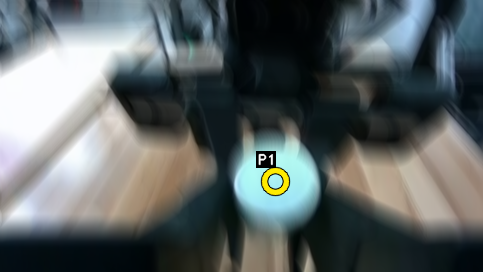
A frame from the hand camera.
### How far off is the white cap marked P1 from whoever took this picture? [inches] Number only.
3.1

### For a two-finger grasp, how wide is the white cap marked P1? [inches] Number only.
1.1

